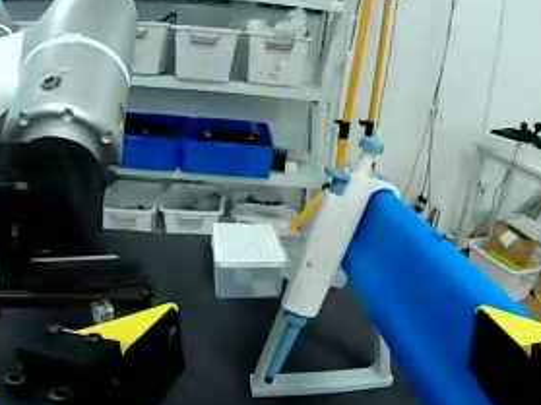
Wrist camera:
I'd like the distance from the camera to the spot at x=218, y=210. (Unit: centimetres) 214.5cm
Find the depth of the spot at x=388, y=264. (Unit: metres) 0.242m
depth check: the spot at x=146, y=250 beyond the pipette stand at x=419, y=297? Yep
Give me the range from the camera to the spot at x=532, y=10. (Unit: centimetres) 226.5cm
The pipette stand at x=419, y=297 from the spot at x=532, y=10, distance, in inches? 121.2in
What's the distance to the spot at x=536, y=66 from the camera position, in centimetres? 242.3cm
